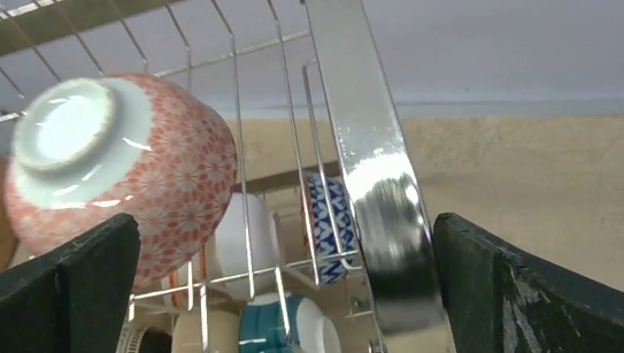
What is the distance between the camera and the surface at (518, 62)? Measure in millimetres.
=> Around 589 mm
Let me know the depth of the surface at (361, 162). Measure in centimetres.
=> Around 14.5 cm
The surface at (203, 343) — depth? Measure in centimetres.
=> Around 40.8 cm
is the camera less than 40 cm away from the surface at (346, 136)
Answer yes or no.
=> Yes
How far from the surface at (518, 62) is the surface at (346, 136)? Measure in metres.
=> Around 0.511 m
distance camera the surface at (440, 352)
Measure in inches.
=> Around 5.5 in
